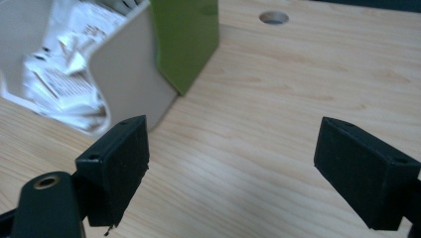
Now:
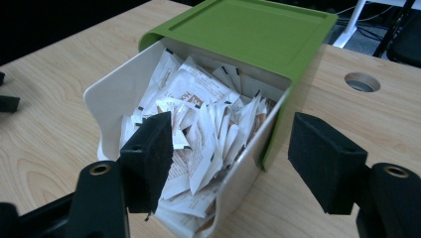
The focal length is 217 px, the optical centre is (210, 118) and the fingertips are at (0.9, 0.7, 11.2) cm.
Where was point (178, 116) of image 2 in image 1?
[80, 46]
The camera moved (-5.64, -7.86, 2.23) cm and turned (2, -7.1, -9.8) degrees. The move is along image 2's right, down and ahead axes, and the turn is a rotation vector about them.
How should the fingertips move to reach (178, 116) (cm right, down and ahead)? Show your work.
Same point in image 1: (80, 46)
Lens distortion: small
Without the rotation = (80, 46) rotated by (-2, 7.1, 9.8) degrees = (128, 41)
Parallax in y = 41 - 116 = -75 px
Pixels from centre = 41 - 118 = -77 px
Depth = (focal length * move down - pixels from centre * move ahead) / parallax = (217 * (-7.86) - (-77) * 2.23) / (-75) = (-1705.62 - (-171.71)) / (-75) = -1533.91 / (-75) = 20.5 cm
Right of the camera = (x - centre x) * depth / focal length = (178 - 210) * 20.5 / 217 = -3.0 cm
Down from the camera = (y - centre y) * depth / focal length = (116 - 118) * 20.5 / 217 = -0.2 cm
Offset = (right, down, depth) - fingertips = (-3.0, -0.2, 20.5) - (0.9, 0.7, 11.2) = (-3.9, -0.9, 9.3) cm
Between the fingers? no
